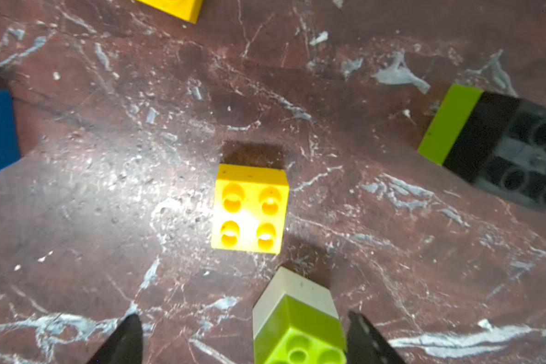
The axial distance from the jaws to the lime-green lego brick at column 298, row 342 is 2.3 centimeters.
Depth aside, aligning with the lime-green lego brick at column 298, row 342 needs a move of 2.2 centimeters to the right and 3.9 centimeters down.
